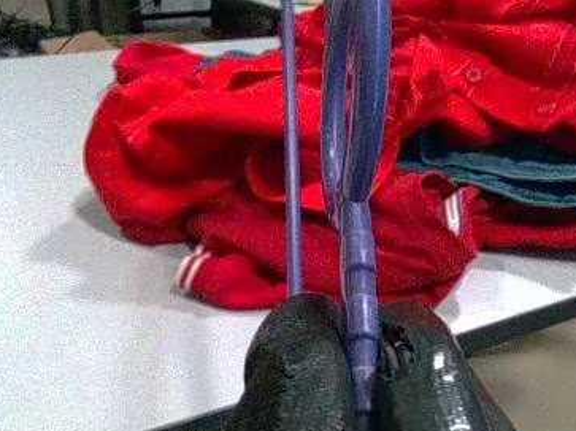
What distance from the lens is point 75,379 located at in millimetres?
276

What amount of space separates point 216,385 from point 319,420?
0.22 metres

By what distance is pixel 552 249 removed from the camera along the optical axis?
37.2 cm

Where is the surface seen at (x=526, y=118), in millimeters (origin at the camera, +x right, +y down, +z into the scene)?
(143, -58, 395)

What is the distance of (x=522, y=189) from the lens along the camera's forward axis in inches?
14.83

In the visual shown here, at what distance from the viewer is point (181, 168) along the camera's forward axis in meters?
0.38

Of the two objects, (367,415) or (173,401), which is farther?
(173,401)

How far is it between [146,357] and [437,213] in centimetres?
16.1

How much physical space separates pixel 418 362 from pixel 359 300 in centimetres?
1.3

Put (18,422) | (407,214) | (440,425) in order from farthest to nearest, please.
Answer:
(407,214) > (18,422) > (440,425)

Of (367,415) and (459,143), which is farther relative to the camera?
(459,143)

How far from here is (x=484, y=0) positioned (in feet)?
1.41

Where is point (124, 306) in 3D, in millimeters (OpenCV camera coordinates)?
(-82, 47, 326)

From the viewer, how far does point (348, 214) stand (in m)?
0.09

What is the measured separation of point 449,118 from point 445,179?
42 millimetres

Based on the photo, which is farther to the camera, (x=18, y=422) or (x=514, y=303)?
(x=514, y=303)

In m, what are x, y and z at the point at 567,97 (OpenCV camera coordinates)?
(0.172, -0.072, 0.405)

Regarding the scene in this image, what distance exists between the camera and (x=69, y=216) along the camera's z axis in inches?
16.66

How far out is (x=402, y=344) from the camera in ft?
0.25

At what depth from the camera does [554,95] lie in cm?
40.7

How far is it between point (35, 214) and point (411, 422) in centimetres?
40.1

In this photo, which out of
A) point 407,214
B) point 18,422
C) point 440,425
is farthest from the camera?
point 407,214

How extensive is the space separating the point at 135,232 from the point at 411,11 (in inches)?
9.05
